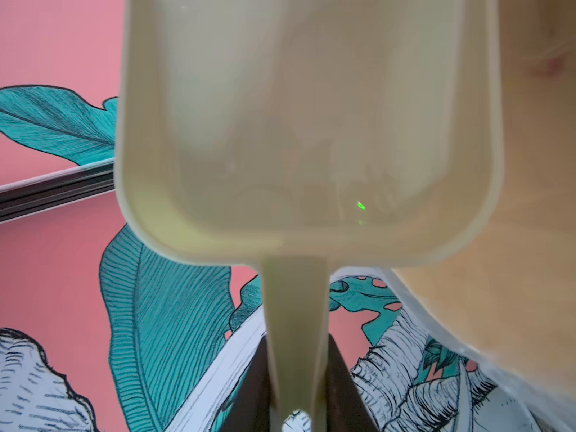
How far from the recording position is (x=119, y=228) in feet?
1.383

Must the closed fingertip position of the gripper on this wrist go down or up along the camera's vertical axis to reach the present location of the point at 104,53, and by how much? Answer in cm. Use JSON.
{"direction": "up", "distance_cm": 23.1}

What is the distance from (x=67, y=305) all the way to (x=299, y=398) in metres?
0.449

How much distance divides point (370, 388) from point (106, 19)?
0.577m

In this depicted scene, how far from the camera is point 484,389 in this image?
0.412 metres

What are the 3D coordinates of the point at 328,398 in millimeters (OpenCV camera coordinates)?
(12, 51, 73)

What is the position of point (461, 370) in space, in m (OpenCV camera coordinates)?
(0.303, 0.251, 0.417)

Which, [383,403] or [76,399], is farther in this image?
[383,403]

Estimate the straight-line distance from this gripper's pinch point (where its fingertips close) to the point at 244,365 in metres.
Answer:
0.331

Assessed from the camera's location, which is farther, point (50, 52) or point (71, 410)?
point (71, 410)

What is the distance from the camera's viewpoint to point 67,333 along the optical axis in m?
0.361

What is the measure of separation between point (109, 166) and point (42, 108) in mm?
120

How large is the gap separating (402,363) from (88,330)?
488mm

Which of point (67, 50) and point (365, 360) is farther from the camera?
point (365, 360)

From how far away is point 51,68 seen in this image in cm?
28.7

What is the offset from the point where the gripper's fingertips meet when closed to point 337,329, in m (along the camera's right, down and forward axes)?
(0.081, 0.130, 0.316)

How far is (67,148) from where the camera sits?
0.380 m

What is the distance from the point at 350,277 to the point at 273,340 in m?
0.396

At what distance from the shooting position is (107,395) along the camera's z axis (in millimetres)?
344

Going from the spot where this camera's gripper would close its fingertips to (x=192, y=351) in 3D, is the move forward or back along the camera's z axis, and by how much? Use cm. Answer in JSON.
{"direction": "forward", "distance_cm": 27.8}

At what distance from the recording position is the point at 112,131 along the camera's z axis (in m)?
0.387

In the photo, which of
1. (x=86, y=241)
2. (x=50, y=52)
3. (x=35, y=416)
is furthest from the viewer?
(x=86, y=241)

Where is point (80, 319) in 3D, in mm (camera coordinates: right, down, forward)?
(-300, 140, 369)

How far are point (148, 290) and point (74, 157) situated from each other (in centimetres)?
22.9

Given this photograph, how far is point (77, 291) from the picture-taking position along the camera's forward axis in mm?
380

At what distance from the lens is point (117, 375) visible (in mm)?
351

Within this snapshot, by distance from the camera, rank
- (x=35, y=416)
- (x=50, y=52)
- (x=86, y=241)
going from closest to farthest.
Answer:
(x=50, y=52) < (x=35, y=416) < (x=86, y=241)
